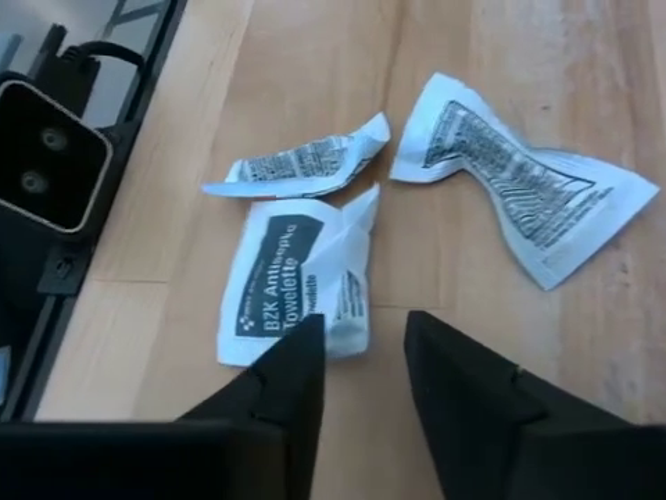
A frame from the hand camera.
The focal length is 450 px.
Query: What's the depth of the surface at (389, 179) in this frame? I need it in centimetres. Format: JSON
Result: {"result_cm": 13.3}
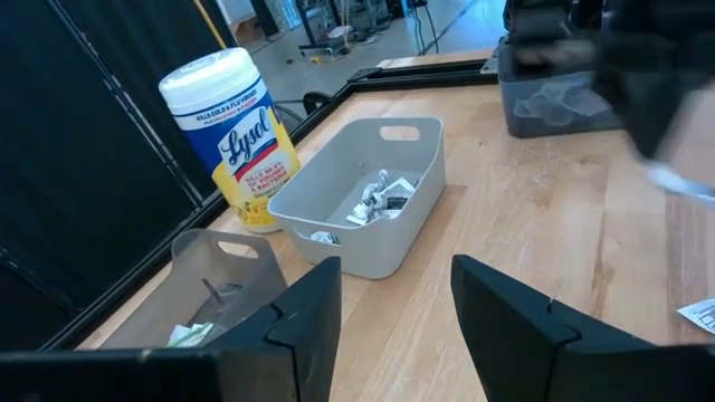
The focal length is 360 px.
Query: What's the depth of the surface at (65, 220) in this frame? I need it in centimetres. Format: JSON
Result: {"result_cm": 181.8}
